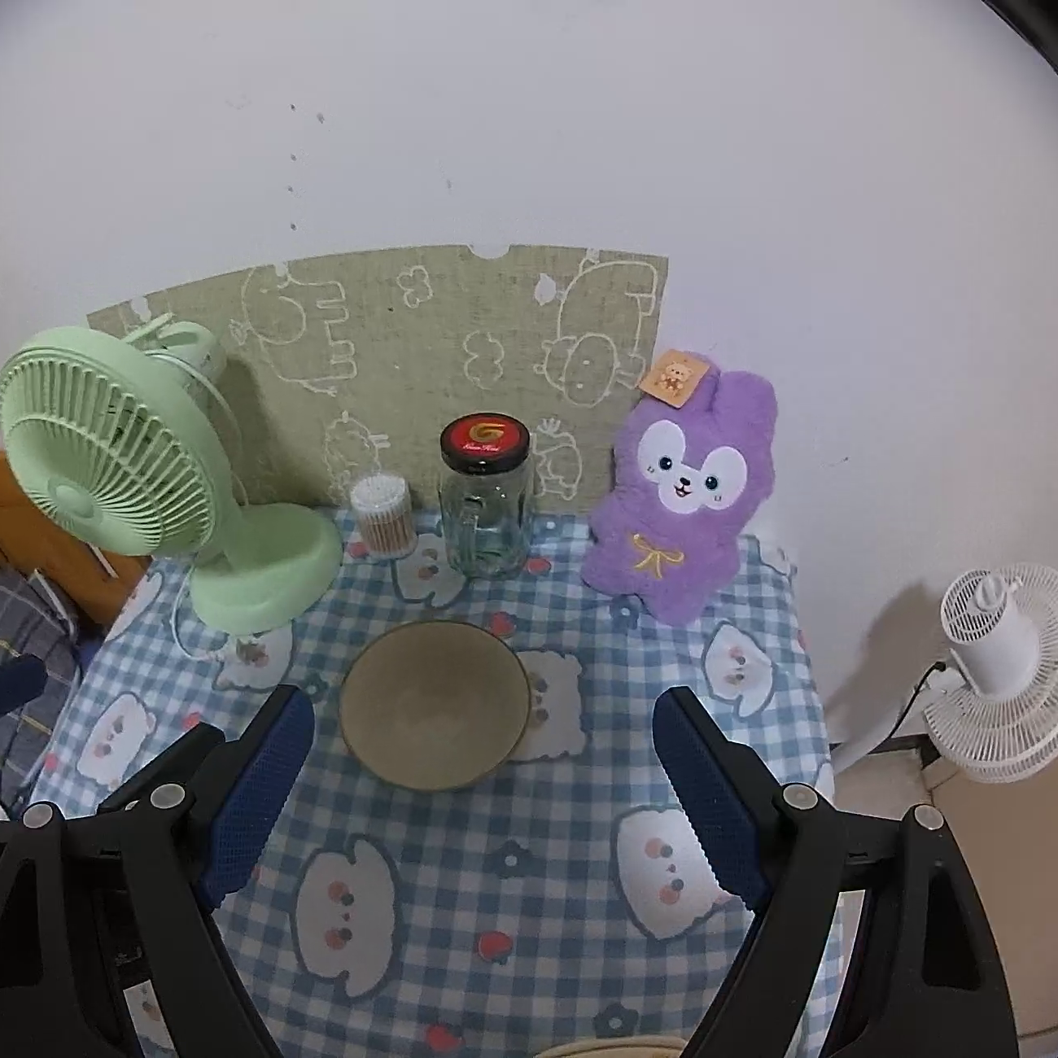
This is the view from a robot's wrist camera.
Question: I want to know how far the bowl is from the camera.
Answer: Approximately 35.2 cm

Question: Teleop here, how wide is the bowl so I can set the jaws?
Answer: Approximately 12.8 cm

